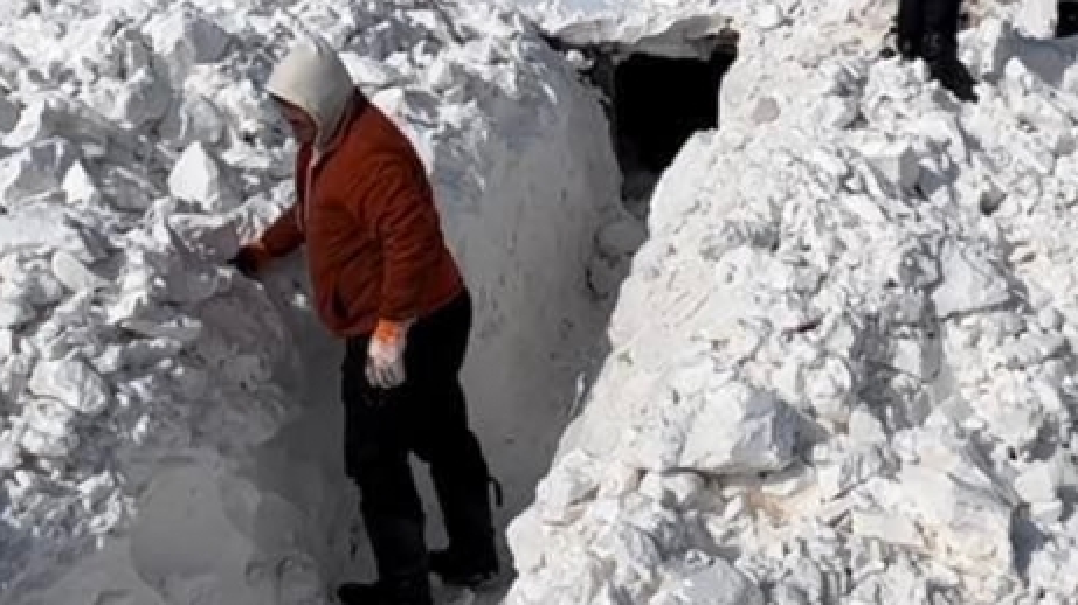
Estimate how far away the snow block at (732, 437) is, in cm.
543.4
